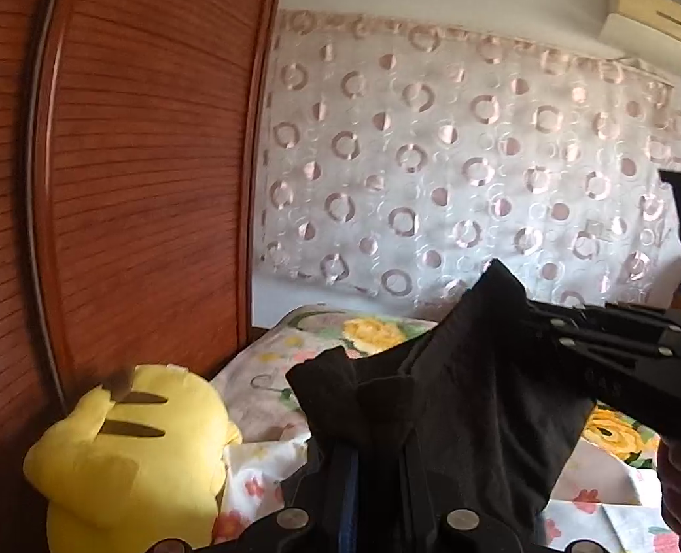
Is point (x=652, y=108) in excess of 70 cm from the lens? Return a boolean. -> true
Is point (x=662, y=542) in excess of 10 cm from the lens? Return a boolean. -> true
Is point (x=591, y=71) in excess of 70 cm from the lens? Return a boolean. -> true
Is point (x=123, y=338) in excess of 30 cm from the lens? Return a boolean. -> true
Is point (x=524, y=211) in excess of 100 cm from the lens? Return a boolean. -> true
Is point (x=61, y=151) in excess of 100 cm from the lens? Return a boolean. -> false
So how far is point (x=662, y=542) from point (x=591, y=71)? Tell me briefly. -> The vector from point (x=662, y=542) to point (x=591, y=71) has a length of 212.7 cm.
